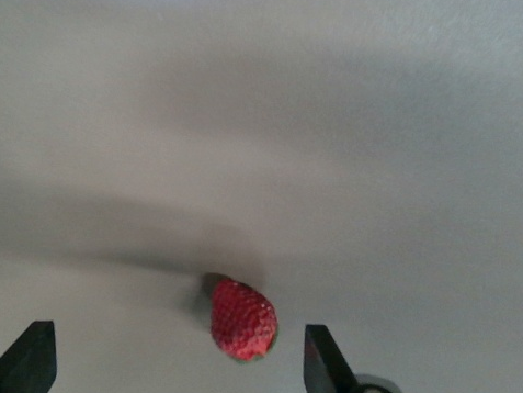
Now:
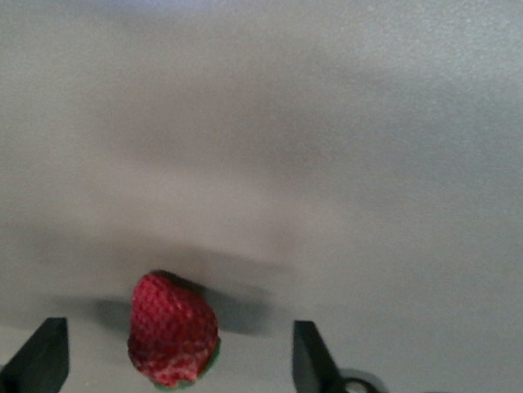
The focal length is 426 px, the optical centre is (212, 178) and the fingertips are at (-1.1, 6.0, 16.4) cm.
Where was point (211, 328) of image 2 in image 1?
[273, 317]
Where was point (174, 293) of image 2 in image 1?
[246, 292]
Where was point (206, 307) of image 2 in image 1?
[268, 302]
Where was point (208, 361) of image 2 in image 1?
[272, 340]
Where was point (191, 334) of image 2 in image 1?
[261, 322]
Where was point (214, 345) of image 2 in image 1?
[275, 328]
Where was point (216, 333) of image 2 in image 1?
[276, 319]
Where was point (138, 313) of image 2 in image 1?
[221, 309]
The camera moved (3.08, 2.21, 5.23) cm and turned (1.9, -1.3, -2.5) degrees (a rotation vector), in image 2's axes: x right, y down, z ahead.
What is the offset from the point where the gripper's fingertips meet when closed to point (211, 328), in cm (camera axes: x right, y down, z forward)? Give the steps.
Same point in image 1: (273, 317)
Lens distortion: small
Corrected for the turn = (273, 317) rotated by (-1.9, 1.3, 2.5) degrees = (277, 336)
Disparity in x = 277 - 211 = 66 px
Pixels from centre = 277 - 212 = 65 px
Depth = (focal length * move right - pixels from centre * move ahead) / disparity = (426 * 3.08 - 65 * 5.23) / 66 = (1312.08 - 339.95) / 66 = 972.13 / 66 = 14.7 cm
Right of the camera = (x - centre x) * depth / focal length = (211 - 212) * 14.7 / 426 = 0.0 cm
Down from the camera = (y - centre y) * depth / focal length = (328 - 178) * 14.7 / 426 = 5.2 cm
From the fingertips = (right, down, depth) - fingertips = (0.0, 5.2, 14.7) - (-1.1, 6.0, 16.4) = (1.1, -0.8, -1.7) cm
Would the fingertips close on that exact spot? yes
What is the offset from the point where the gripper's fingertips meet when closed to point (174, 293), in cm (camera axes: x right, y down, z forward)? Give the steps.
Same point in image 1: (246, 292)
Lens distortion: small
Corrected for the turn = (246, 292) rotated by (-1.9, 1.3, 2.5) degrees = (251, 309)
Disparity in x = 251 - 174 = 77 px
Pixels from centre = 251 - 212 = 39 px
Depth = (focal length * move right - pixels from centre * move ahead) / disparity = (426 * 3.08 - 39 * 5.23) / 77 = (1312.08 - 203.97) / 77 = 1108.11 / 77 = 14.4 cm
Right of the camera = (x - centre x) * depth / focal length = (174 - 212) * 14.4 / 426 = -1.3 cm
Down from the camera = (y - centre y) * depth / focal length = (293 - 178) * 14.4 / 426 = 3.9 cm
From the fingertips = (right, down, depth) - fingertips = (-1.3, 3.9, 14.4) - (-1.1, 6.0, 16.4) = (-0.2, -2.1, -2.0) cm
Would the fingertips close on that exact spot? no
